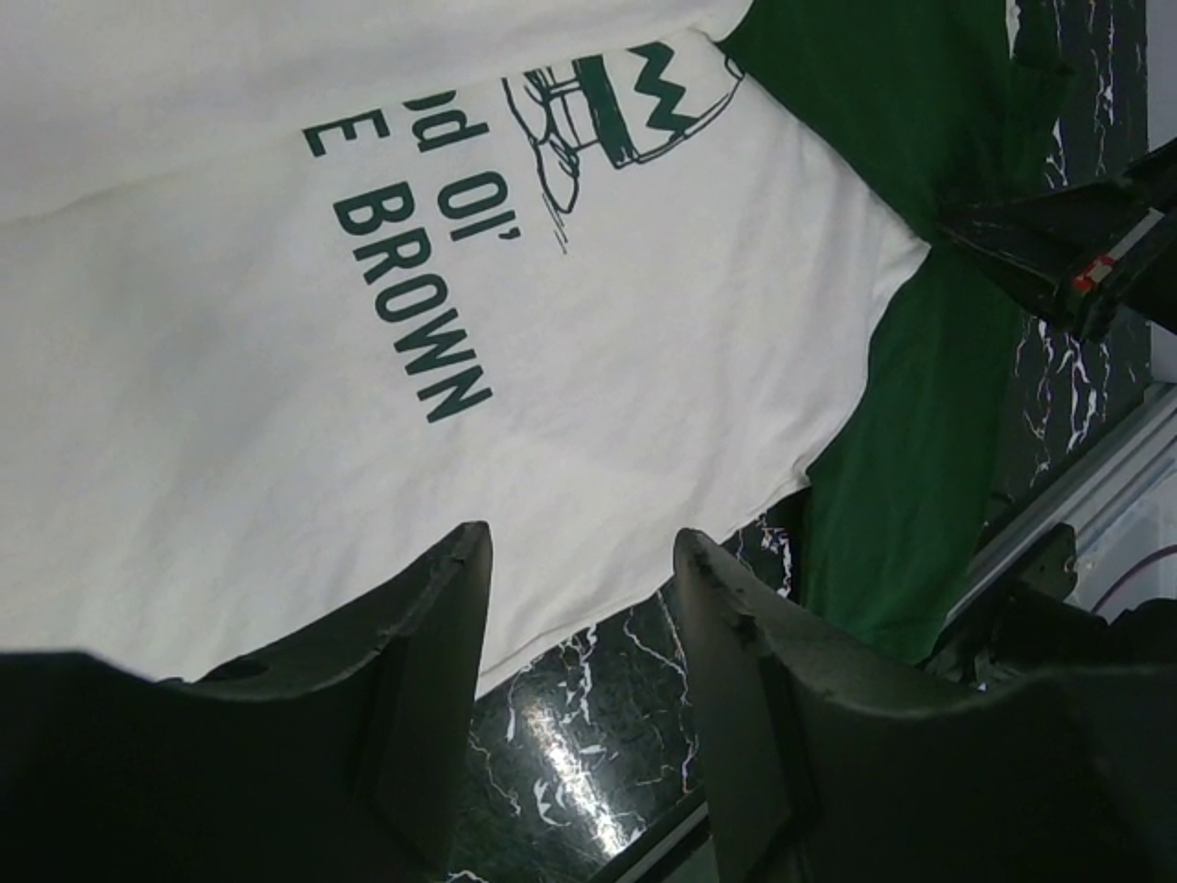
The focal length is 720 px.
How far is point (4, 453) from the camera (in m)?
0.23
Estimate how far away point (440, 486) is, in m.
0.30
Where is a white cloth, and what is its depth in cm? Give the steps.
Position in the image: (672, 280)
Opposite edges: (380, 112), (517, 667)
Span in the image = √((517 − 380)² + (667 − 112)²) = 572 px
True span ≈ 24.5 cm
Depth = focal length × true span ÷ span in the image = 720 × 24.5 ÷ 572 = 30.8 cm
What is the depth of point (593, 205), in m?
0.31
